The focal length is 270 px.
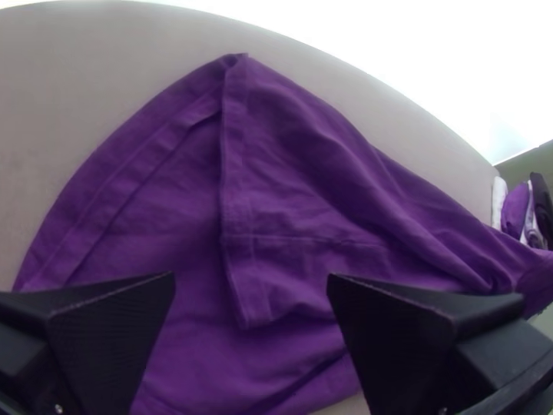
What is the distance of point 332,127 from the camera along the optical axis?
205mm

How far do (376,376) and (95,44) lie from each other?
27.1 centimetres

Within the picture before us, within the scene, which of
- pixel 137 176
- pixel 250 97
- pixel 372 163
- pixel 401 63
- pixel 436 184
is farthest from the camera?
pixel 401 63

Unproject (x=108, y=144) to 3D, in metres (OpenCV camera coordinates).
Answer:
(-0.103, -0.040, 0.138)

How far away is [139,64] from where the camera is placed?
0.163m

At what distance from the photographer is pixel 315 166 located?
0.194m

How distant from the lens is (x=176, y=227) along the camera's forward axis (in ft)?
0.477

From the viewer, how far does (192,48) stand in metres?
0.190

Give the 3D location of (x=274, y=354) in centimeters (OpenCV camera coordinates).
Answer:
(0.1, 9.1, 14.6)

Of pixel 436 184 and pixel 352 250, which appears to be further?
pixel 436 184

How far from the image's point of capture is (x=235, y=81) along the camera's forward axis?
0.180m

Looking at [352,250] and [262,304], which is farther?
[352,250]

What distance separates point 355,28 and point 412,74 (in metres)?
0.138

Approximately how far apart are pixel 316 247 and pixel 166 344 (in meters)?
0.114

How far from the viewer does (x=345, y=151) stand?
195mm

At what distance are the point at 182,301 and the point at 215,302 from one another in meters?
0.019

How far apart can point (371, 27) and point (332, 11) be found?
76mm

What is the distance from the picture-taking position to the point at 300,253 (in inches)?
6.76

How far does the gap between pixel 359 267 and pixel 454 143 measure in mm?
400

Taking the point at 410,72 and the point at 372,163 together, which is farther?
the point at 410,72

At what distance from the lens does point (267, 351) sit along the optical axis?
14.6 cm

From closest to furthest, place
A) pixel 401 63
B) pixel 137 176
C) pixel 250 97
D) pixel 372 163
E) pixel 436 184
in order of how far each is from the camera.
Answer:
pixel 137 176, pixel 250 97, pixel 372 163, pixel 436 184, pixel 401 63

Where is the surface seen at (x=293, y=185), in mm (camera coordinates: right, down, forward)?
(12, -15, 185)
